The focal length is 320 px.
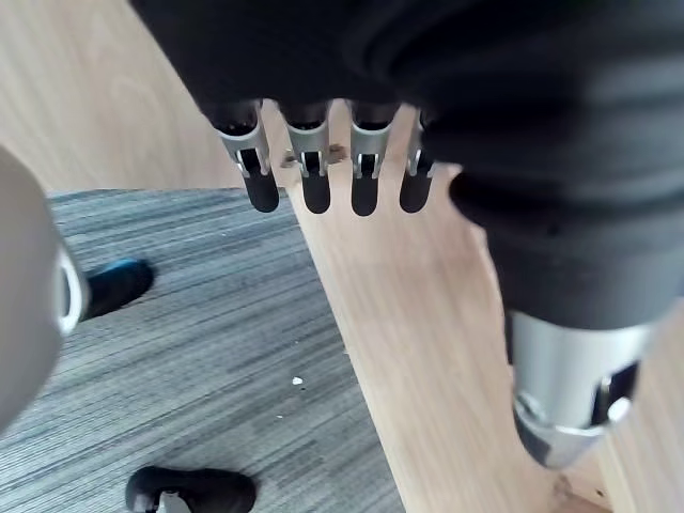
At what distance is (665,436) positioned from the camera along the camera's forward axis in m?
0.239

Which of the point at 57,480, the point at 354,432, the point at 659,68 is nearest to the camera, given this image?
the point at 659,68

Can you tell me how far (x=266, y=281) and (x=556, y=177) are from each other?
0.590 metres

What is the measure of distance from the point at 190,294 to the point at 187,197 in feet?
0.563

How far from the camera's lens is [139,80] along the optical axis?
277mm

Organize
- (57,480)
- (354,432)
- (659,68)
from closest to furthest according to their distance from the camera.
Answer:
(659,68)
(57,480)
(354,432)

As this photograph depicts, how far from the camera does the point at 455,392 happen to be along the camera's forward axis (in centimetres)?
64.0

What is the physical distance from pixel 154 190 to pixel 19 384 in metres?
0.462

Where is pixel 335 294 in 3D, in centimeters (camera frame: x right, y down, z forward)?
(-3.1, 5.3, 60.7)

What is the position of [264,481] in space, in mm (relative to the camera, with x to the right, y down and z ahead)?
(-147, 362, 545)

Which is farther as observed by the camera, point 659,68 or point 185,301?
point 185,301

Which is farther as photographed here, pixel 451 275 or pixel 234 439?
pixel 451 275

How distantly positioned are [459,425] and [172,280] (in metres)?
0.590

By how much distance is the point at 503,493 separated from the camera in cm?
64.2

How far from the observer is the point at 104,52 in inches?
9.54

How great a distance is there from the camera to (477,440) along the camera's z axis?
25.13 inches

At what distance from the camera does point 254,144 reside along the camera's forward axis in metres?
0.115

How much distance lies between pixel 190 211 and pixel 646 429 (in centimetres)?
63.5

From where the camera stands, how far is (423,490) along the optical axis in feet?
1.932

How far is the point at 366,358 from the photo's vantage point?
58.7cm

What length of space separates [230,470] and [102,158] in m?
0.494

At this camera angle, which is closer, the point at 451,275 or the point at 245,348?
the point at 245,348

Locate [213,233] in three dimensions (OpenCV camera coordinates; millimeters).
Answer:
(-247, -59, 576)
